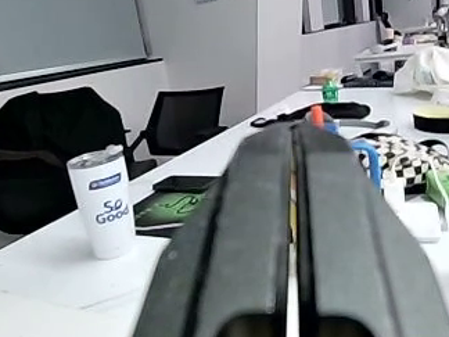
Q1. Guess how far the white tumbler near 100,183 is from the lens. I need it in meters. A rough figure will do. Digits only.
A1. 0.68

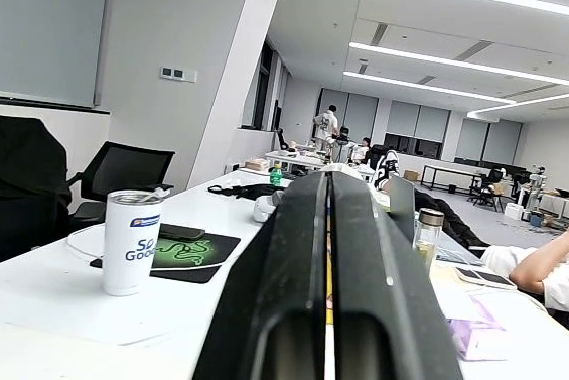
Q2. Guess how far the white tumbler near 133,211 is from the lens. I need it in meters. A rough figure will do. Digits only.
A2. 0.51

